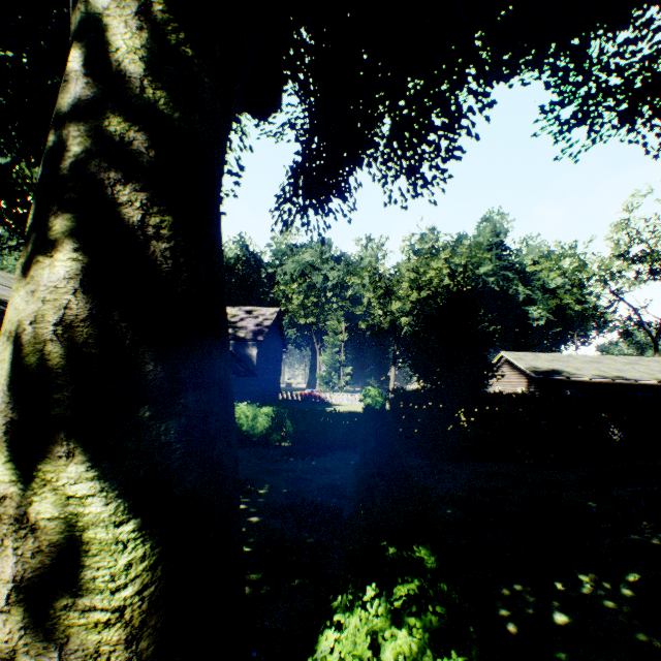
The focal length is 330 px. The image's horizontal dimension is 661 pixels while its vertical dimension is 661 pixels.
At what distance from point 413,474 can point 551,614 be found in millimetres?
2786

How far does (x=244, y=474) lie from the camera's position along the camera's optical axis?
11.8 m

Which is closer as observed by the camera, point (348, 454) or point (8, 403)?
point (8, 403)

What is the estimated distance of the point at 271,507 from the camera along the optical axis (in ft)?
29.5

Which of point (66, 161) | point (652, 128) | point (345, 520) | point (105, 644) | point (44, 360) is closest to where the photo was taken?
point (105, 644)

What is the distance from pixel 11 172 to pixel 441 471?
24.5 meters

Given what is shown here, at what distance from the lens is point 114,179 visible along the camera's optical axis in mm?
2119

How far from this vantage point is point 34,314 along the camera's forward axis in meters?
1.97

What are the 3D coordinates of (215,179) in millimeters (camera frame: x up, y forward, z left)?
(1248, 2727, 950)

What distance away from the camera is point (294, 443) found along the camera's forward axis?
17.6 metres

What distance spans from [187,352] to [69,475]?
886 millimetres

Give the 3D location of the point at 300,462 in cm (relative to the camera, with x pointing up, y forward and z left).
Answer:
(-553, 1387, 128)

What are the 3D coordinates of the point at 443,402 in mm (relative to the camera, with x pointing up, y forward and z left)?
(-3288, 15141, -5181)

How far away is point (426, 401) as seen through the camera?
716 inches

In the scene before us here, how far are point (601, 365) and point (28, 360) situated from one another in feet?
114

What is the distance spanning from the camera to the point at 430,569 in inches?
140

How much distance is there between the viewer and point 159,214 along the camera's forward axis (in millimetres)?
2215

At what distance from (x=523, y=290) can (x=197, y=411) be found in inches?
3029

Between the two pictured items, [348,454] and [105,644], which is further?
[348,454]

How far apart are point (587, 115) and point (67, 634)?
16310 millimetres

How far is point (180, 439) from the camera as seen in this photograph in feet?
6.77

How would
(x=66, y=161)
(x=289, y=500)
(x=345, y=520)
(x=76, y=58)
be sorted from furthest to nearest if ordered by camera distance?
(x=289, y=500), (x=345, y=520), (x=76, y=58), (x=66, y=161)

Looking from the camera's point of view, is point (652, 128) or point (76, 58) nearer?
point (76, 58)
